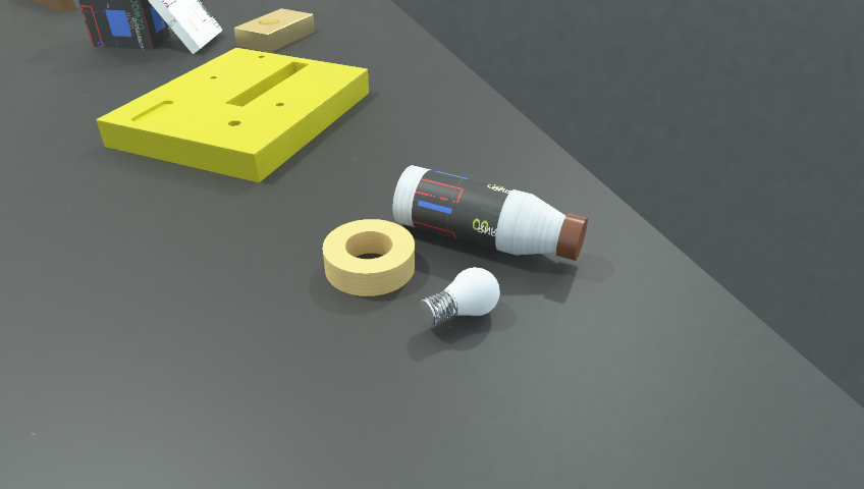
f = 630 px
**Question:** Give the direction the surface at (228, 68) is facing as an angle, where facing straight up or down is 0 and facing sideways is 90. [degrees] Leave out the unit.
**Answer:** 0

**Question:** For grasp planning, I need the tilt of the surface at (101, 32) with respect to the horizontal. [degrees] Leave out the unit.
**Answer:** 90

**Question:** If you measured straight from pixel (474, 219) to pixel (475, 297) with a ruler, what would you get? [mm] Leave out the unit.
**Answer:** 72

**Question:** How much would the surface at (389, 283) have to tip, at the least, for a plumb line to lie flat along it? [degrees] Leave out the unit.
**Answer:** 0

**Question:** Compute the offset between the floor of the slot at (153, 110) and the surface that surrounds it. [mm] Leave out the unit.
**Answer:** 3

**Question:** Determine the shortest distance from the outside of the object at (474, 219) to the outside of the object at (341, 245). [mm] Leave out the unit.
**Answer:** 12

